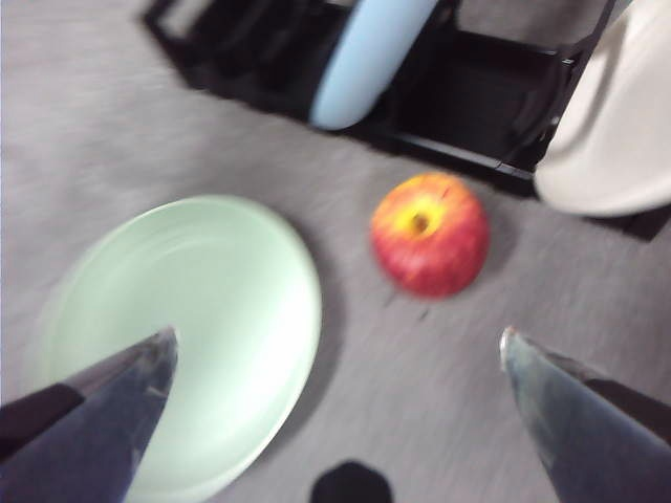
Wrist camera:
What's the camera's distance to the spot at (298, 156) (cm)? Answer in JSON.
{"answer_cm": 38.4}
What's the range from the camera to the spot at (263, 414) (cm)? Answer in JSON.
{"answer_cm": 29.7}
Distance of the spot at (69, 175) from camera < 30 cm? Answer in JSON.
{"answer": false}
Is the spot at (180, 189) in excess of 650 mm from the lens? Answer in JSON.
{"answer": false}
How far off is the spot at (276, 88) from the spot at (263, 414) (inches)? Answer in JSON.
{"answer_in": 10.1}
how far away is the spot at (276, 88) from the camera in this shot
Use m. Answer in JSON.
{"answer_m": 0.395}
